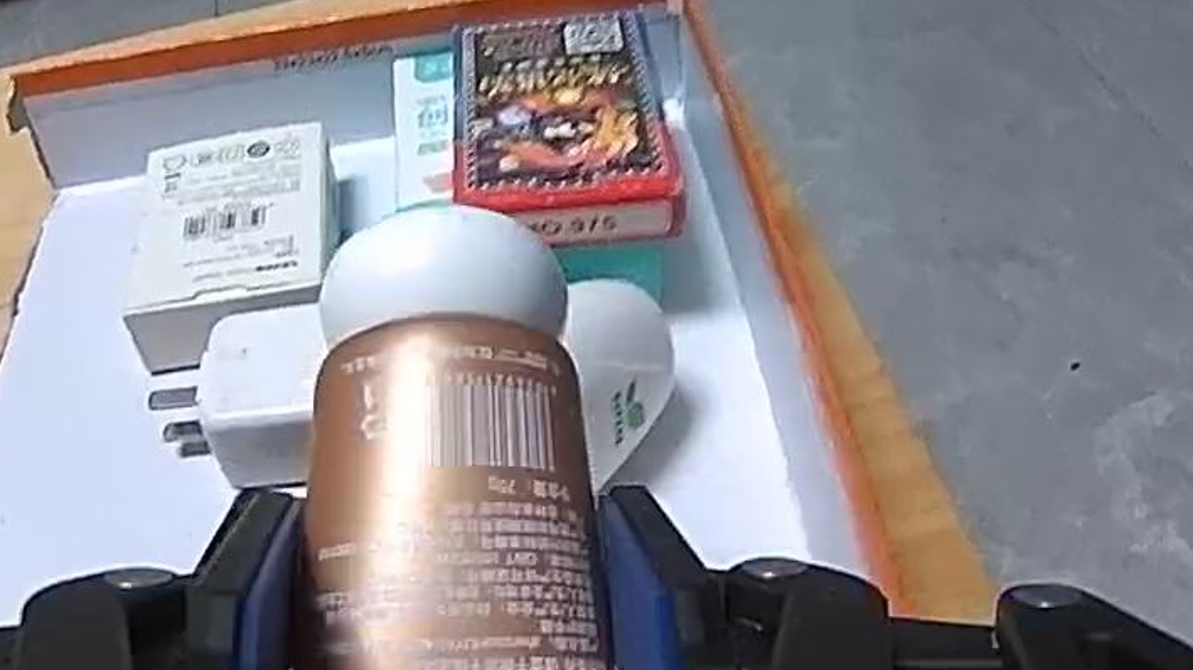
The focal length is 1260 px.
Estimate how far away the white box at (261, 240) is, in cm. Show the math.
True size ≈ 6.0 cm
Edges: (132, 263), (338, 228)
Apparent size = √((338 − 132)² + (263 − 228)²) = 209 px
Depth = focal length × true size / apparent size = 1260 × 6.0 / 209 = 36.2 cm
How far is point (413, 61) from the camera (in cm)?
39.9
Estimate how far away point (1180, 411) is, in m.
0.724
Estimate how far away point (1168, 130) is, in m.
0.939
